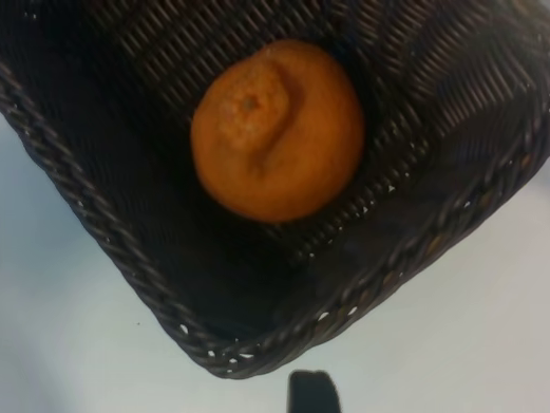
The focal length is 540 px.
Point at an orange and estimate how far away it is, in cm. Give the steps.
Pixel: (279, 124)
Endpoints: (200, 181), (354, 92)
Apparent size = √((354 − 200)² + (181 − 92)²) = 178 px
Physical size ≈ 9.5 cm
Depth = focal length × physical size ÷ apparent size = 540 × 9.5 ÷ 178 = 28.8 cm
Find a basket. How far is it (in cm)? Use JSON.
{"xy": [98, 81], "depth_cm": 34.5}
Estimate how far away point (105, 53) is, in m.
0.350
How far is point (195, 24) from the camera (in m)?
0.340
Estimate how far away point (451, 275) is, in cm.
30.7
